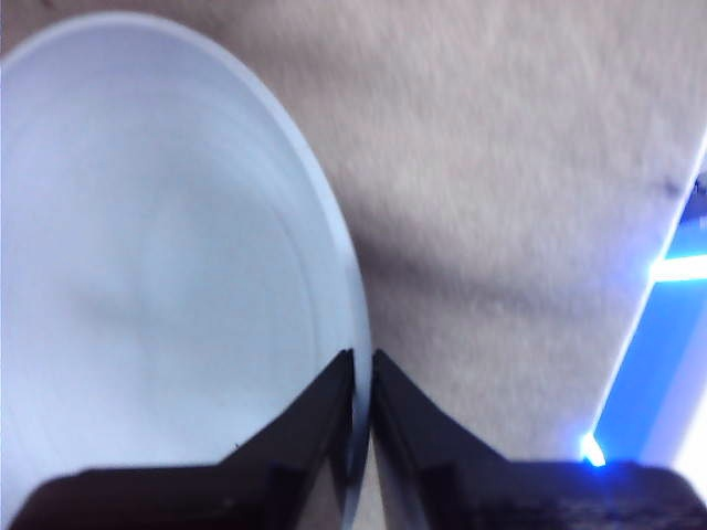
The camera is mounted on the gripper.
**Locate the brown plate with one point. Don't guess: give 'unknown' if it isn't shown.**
unknown

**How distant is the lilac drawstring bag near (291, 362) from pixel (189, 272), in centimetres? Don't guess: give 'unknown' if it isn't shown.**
unknown

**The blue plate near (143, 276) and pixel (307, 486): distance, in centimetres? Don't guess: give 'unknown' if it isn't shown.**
Roughly 14.8 centimeters

